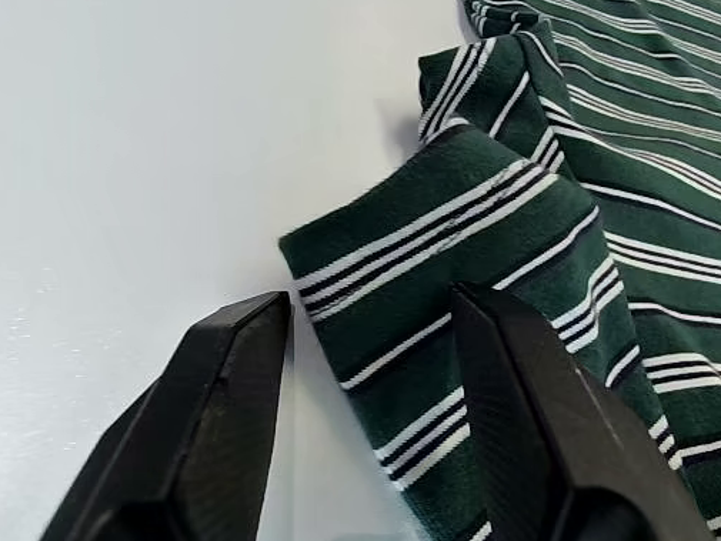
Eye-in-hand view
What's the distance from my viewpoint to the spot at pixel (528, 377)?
The camera is 2.5 inches from the spot at pixel (528, 377).
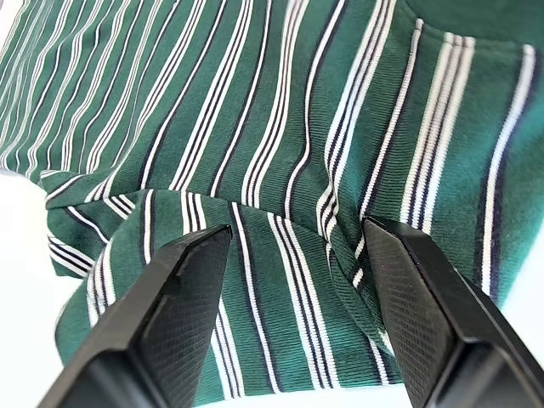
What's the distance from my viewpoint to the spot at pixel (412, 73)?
The camera is 3.7 inches from the spot at pixel (412, 73).
